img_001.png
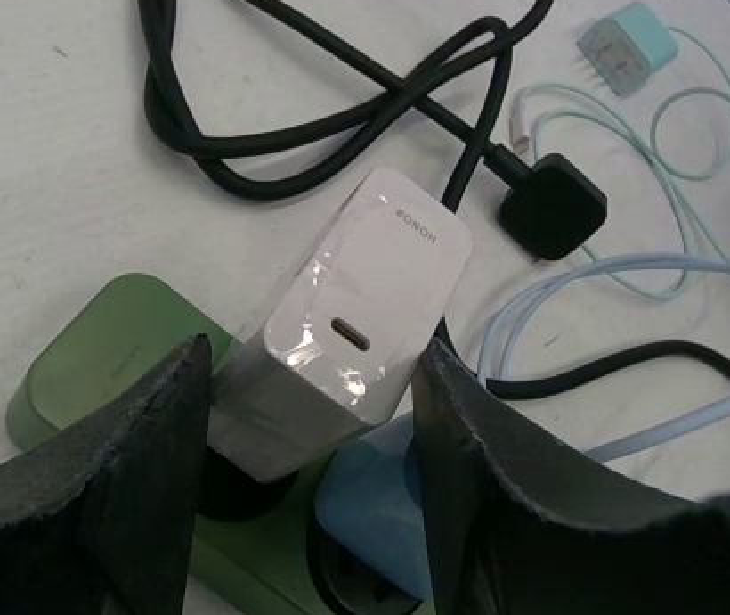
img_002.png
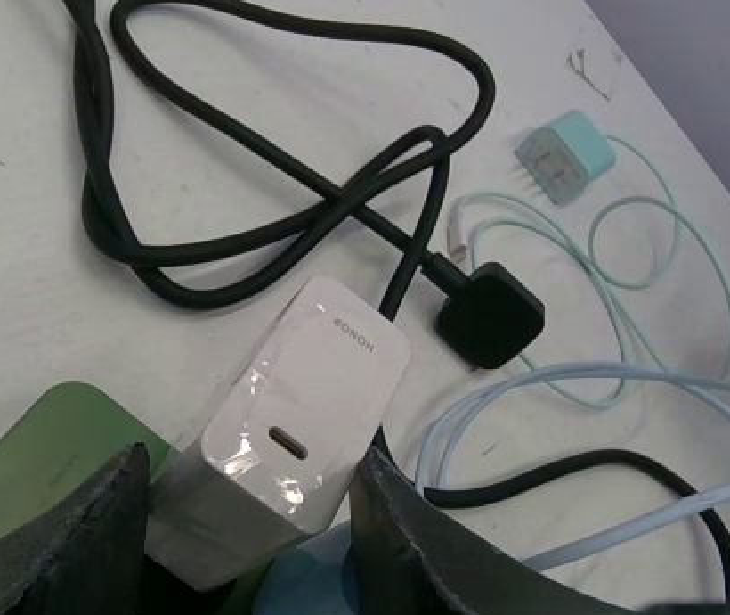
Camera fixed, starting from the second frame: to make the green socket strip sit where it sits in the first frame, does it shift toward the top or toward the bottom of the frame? toward the top
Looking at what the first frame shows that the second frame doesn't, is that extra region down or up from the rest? down
